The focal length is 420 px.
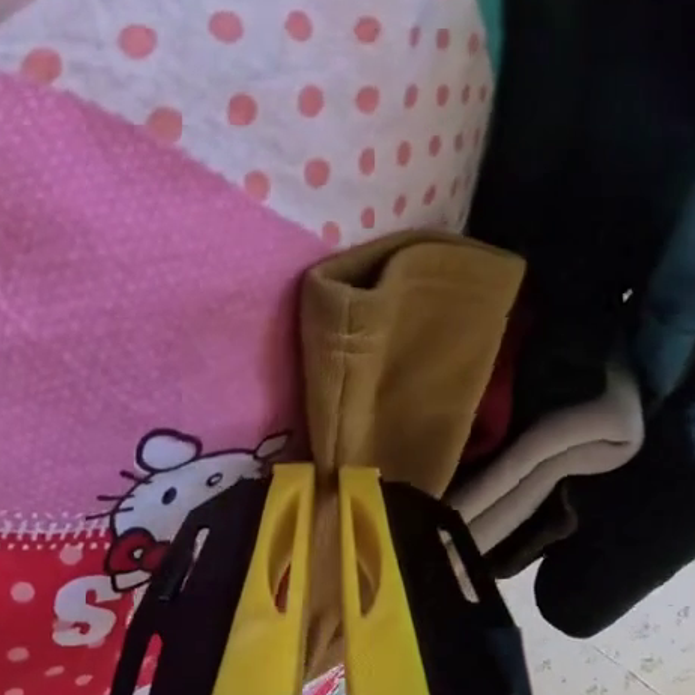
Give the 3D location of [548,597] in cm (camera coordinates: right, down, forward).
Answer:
(15.4, 17.5, 25.7)

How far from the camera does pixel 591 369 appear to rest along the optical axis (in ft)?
0.765

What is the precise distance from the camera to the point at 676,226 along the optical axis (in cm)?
18.5

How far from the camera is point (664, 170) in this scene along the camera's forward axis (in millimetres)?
181

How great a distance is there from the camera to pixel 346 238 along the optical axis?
16.4 cm

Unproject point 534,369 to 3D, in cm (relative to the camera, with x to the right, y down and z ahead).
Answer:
(11.2, 0.8, 24.4)

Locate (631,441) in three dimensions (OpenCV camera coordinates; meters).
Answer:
(0.160, 0.042, 0.207)

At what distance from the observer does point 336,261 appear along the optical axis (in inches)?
6.23

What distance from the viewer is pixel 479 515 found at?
0.894ft

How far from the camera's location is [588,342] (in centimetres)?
23.9

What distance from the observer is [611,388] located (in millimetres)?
224

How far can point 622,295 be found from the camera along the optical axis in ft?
0.792
